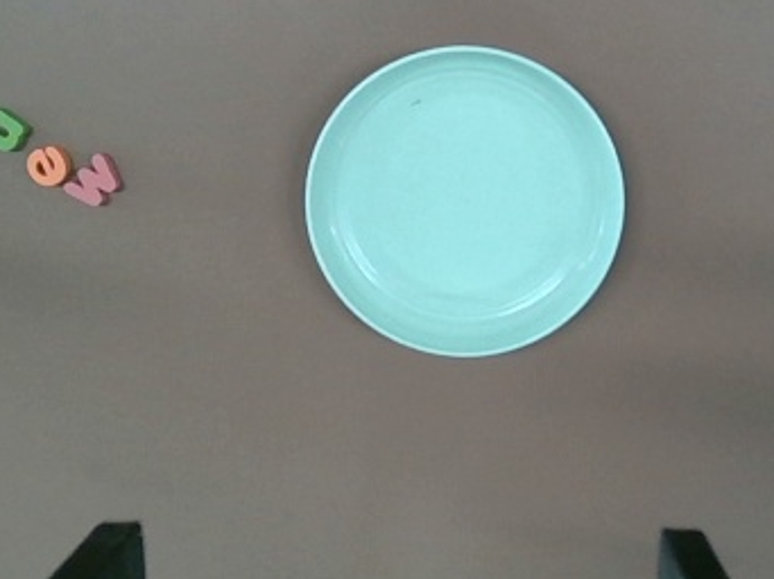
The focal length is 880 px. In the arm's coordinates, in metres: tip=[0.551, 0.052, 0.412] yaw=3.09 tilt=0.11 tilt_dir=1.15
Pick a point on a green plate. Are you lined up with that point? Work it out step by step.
Green plate: at (462, 202)
Where the gripper would land: (468, 185)
Error right in the image ≈ -0.004 m
Error up in the image ≈ -0.011 m
Image right, in the arm's axes = (cos(yaw), sin(yaw)) = (cos(3.09), sin(3.09)) = (-0.999, 0.052)
Image up, in the arm's axes = (-sin(yaw), cos(yaw)) = (-0.052, -0.999)
Move = error right * image right + error up * image up = -0.004 * (-0.999, 0.052) + (-0.011) * (-0.052, -0.999) = (0.005, 0.011) m
Goal = tip + move = (0.551, 0.052) + (0.005, 0.011) = (0.556, 0.063) m
Length of the move = sqrt(0.005^2 + 0.011^2) = 0.012 m
Lined up (within 0.02 m)? 0.012 < 0.02, so yes
